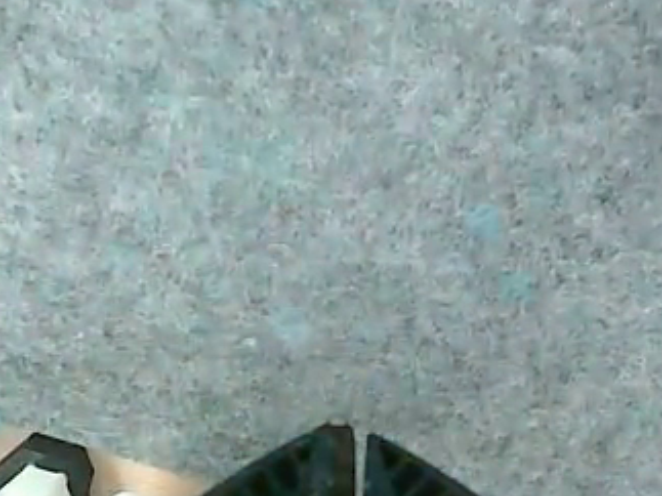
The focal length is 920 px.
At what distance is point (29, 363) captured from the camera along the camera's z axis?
228mm

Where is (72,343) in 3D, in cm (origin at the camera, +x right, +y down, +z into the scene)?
(-6.1, 2.3, 22.5)

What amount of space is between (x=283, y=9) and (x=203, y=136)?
0.03 metres

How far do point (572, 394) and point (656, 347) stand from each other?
23 millimetres

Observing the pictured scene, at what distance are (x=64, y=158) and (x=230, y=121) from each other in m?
0.04

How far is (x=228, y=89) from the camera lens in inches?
7.81

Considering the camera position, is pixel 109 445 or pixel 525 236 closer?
pixel 525 236

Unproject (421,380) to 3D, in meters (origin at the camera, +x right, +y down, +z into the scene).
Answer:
(0.022, 0.032, 0.219)

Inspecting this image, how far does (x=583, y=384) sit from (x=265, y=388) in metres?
0.08

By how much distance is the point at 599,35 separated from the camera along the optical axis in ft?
0.61

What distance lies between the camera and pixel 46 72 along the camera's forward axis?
0.20 meters

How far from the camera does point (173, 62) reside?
198 mm

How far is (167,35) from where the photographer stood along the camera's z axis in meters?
0.20

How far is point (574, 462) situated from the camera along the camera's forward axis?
0.734ft

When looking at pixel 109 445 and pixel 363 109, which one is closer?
pixel 363 109

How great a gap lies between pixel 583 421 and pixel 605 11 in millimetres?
96

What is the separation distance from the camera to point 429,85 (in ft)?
0.64

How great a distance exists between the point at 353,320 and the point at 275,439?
0.126 ft

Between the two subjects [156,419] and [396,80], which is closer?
[396,80]

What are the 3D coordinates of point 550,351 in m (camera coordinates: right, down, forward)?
(0.052, 0.024, 0.213)

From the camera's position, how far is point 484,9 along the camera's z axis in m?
0.19
